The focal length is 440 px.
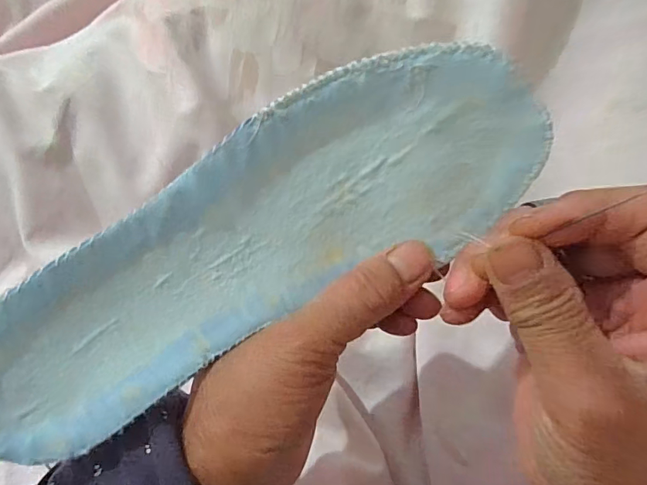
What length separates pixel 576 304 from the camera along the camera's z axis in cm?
15.1

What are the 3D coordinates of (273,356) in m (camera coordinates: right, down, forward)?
(-0.017, 0.039, 0.148)

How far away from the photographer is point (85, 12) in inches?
14.66

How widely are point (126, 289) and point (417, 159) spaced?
120 mm

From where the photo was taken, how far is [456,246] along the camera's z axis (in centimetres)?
17.9

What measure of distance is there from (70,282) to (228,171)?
69 mm

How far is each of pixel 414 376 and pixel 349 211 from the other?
14.5 cm

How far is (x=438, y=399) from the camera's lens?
26.6 cm

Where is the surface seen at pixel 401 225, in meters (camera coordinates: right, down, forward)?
(0.029, -0.006, 0.178)

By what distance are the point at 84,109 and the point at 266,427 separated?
253 millimetres

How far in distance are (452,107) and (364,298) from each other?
0.265 ft

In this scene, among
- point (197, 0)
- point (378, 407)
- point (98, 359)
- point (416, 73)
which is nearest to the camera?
point (98, 359)

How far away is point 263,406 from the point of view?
0.14m

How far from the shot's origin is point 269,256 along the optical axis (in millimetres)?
167

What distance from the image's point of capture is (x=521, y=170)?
0.606ft

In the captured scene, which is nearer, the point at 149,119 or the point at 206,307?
the point at 206,307

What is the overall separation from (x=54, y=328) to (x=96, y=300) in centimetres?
1.8

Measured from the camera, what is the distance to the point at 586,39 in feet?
0.97

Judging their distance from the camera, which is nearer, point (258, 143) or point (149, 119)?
point (258, 143)

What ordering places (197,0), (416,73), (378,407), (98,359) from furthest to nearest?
1. (197,0)
2. (378,407)
3. (416,73)
4. (98,359)

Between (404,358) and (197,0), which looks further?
(197,0)

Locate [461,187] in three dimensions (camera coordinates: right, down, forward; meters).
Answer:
(0.052, -0.021, 0.183)

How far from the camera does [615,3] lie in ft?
0.98
